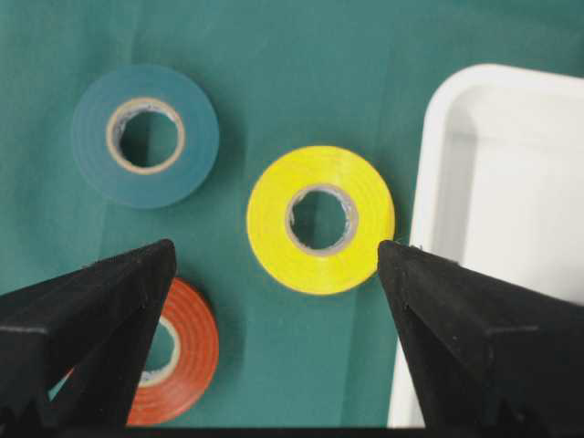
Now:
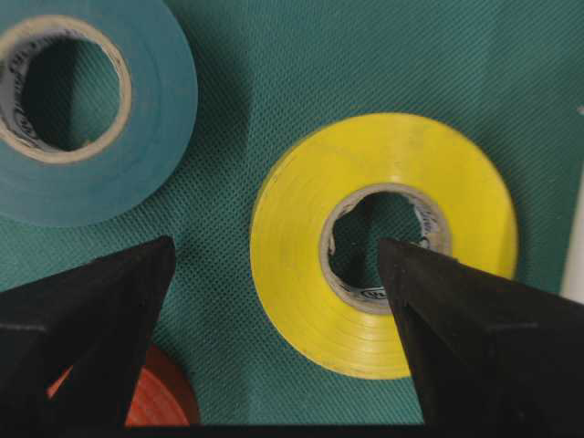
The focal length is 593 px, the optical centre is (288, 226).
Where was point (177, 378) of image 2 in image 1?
[205, 298]
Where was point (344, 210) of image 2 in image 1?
[297, 199]
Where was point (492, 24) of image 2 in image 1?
[380, 98]
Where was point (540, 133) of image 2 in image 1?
[411, 158]
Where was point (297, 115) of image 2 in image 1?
[273, 148]
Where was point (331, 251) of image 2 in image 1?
[292, 222]
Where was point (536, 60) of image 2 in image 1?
[406, 117]
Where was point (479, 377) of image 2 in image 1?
on the gripper
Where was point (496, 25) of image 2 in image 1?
[383, 98]
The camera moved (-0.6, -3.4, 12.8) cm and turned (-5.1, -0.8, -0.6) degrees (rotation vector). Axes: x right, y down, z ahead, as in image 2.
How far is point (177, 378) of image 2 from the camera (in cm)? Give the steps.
Match in image 1: (205, 298)
Lens distortion: small
With the camera's turn undone = (205, 298) rotated by (5.1, 0.8, 0.6) degrees = (213, 244)
Shift in y = 244 - 378 = -134 px
Pixels from centre = 244 - 226 = 18 px
Depth = (focal length * move down - pixels from centre * move ahead) / shift = (593 * (-3.4) - 18 * 12.8) / (-134) = (-2016.2 - 230.4) / (-134) = -2246.6 / (-134) = 16.8 cm
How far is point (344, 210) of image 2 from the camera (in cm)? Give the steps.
Match in image 1: (297, 199)
Lens distortion: small
With the camera's turn undone = (297, 199) rotated by (5.1, 0.8, 0.6) degrees = (306, 146)
Shift in y = 146 - 210 = -64 px
Pixels from centre = 146 - 226 = -80 px
Depth = (focal length * move down - pixels from centre * move ahead) / shift = (593 * (-3.4) - (-80) * 12.8) / (-64) = (-2016.2 - (-1024)) / (-64) = -992.2 / (-64) = 15.5 cm
